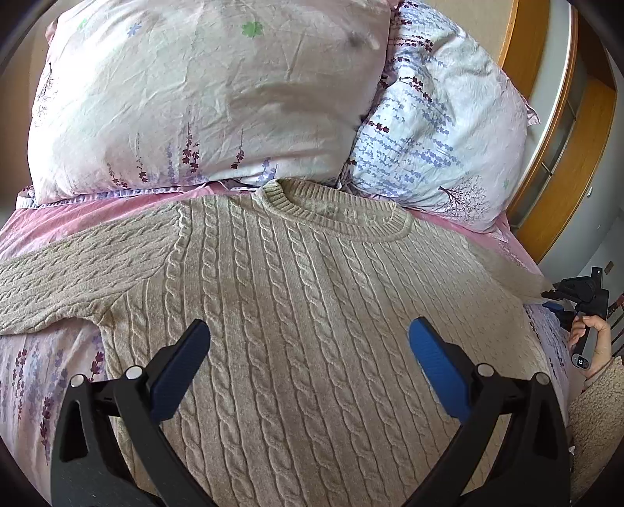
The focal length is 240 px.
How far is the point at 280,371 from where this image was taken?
5.72 inches

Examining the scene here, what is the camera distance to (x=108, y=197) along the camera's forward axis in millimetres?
224

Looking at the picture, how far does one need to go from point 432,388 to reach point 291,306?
13.8 centimetres

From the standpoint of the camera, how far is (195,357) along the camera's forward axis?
0.285 ft

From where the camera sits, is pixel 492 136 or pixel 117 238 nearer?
pixel 117 238

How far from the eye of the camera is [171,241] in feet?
0.64

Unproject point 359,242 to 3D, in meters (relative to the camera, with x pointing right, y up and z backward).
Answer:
(0.055, 0.013, -0.276)

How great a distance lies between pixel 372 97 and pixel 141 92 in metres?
0.29

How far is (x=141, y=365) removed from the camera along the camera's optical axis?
0.377ft

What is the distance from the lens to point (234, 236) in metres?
0.23

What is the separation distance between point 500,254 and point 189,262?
54.8 cm

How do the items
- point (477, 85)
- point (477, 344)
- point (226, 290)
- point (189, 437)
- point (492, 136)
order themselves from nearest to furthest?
point (189, 437) → point (226, 290) → point (477, 344) → point (477, 85) → point (492, 136)

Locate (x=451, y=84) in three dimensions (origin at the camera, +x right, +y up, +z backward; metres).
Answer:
(0.222, 0.270, -0.262)

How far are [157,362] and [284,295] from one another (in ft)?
0.43

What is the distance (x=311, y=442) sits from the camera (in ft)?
0.37

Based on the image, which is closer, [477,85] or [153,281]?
[153,281]

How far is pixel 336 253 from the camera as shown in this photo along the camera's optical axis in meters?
0.25

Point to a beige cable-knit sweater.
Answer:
(312, 297)
